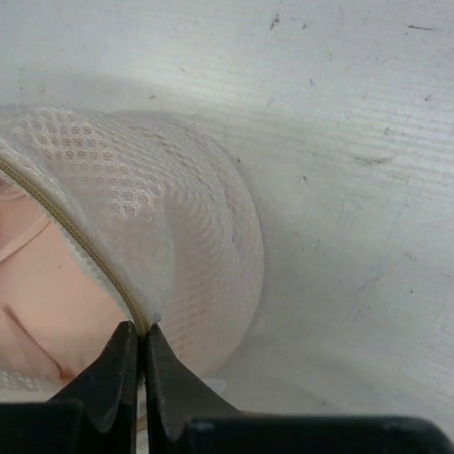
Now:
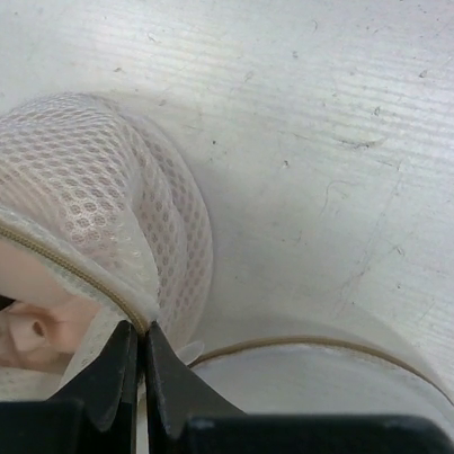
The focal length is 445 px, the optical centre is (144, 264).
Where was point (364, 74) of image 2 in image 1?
[374, 99]
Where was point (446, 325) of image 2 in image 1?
out of view
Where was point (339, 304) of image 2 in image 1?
[356, 308]
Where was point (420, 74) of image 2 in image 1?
[426, 98]
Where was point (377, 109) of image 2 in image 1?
[387, 130]
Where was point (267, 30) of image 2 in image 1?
[286, 62]
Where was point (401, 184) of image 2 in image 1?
[411, 196]
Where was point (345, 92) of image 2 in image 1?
[357, 115]
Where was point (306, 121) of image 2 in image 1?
[323, 140]
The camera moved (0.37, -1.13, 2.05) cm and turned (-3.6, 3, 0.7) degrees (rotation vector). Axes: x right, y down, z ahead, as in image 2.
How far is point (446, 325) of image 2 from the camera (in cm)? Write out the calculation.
Match in image 1: out of view, so can't triangulate
Estimated depth ≈ 17.9 cm
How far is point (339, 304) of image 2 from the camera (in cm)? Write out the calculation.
Match in image 1: (356, 308)
Lens distortion: small
Without the rotation = (356, 308) rotated by (3.6, -3, -0.7) degrees = (328, 277)
Parallax in y = 277 − 304 = -27 px
Pixels from centre = 277 − 264 = 13 px
Depth = (focal length × move down − pixels from centre × move ahead) / parallax = (445 × (-1.13) − 13 × 2.05) / (-27) = (-502.85 − 26.65) / (-27) = -529.5 / (-27) = 19.6 cm
